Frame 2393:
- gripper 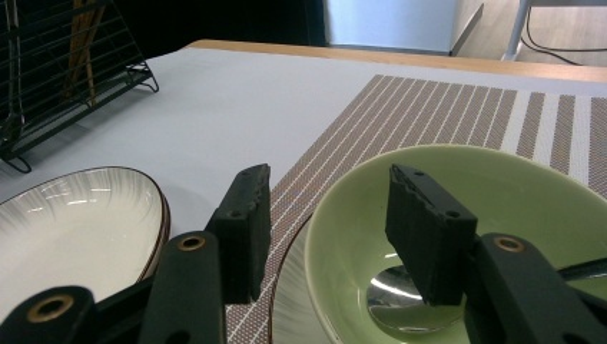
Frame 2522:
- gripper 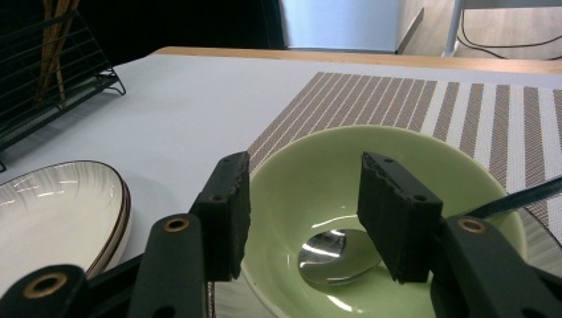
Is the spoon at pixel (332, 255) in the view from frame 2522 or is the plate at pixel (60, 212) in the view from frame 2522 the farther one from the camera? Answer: Probably the plate.
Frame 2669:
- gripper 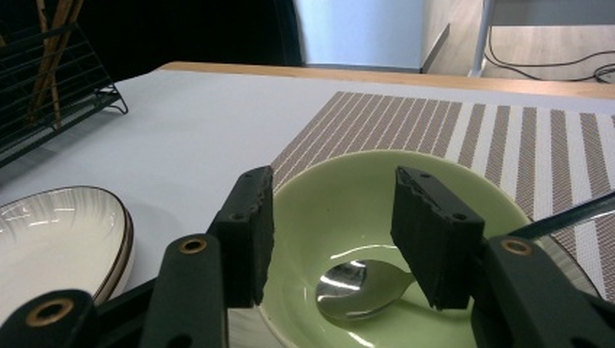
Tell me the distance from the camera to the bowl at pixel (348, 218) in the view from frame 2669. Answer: I'd estimate 7.7 inches.
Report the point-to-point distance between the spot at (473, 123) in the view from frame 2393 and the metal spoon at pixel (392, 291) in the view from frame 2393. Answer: Around 7.8 inches, point to point.
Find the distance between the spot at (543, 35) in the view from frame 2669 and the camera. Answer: Roughly 77.6 inches.
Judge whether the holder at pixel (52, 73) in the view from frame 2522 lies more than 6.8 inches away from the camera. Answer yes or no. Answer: Yes.
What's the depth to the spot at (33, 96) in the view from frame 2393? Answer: I'd say 15.0 inches.
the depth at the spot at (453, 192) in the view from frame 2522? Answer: Its depth is about 5.7 inches.
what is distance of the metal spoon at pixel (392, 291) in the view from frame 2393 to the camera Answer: 6.2 inches from the camera.
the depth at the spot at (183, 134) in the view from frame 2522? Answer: Close to 13.6 inches.
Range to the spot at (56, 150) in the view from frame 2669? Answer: It's about 16.3 inches away.
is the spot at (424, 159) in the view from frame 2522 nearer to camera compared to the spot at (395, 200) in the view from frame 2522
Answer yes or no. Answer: No.
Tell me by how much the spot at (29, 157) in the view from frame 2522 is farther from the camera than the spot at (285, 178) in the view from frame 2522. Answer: 7.8 inches more distance.
